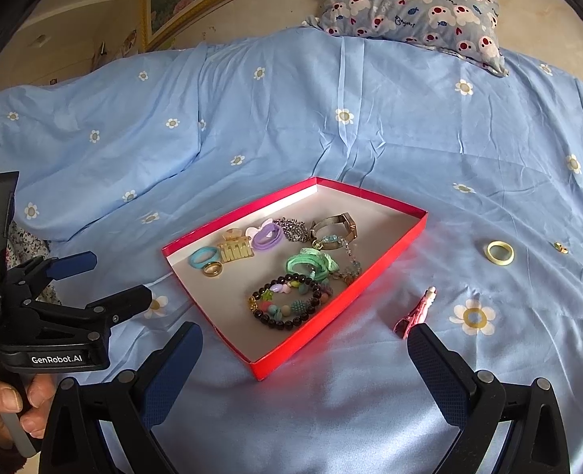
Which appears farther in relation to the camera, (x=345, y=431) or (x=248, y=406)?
(x=248, y=406)

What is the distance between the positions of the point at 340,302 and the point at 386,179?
0.320m

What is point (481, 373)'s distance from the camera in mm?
54

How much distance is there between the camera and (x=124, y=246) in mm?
398

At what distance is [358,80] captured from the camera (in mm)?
524

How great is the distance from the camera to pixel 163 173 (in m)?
0.711

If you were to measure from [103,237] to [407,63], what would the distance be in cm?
84.9

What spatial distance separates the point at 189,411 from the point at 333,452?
10.2 cm

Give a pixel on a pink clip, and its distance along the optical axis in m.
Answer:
(416, 312), 0.176 m

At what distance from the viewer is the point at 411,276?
9.09 inches

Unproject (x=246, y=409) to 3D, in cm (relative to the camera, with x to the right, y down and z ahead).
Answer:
(-3.1, 11.3, 13.2)

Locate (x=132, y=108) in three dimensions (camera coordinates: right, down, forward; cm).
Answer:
(-58.3, -47.7, 66.9)

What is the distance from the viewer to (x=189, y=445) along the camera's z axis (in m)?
0.106

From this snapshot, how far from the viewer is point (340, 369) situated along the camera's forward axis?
0.152 meters

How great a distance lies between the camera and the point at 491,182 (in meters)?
0.361

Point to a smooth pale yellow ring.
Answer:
(500,252)

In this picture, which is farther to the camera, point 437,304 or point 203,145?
point 203,145

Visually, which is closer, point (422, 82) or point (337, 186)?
point (337, 186)

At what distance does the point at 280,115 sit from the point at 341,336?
0.624 m
